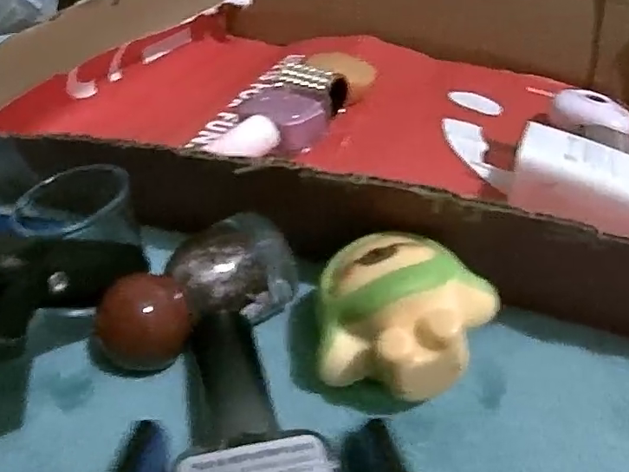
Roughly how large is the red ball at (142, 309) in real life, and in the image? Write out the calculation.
Actual size ~ 2.6 cm
Opposite edges: (142, 273), (142, 371)
Size in the image = 371 - 273 = 98 px
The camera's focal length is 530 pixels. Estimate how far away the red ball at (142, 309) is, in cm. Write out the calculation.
Depth = focal length * actual size / size in the image = 530 * 2.6 / 98 = 14.1 cm
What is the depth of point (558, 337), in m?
0.144
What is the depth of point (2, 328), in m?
0.082
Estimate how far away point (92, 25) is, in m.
0.247
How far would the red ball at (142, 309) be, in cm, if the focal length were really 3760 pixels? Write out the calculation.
Depth = focal length * actual size / size in the image = 3760 * 2.6 / 98 = 99.8 cm
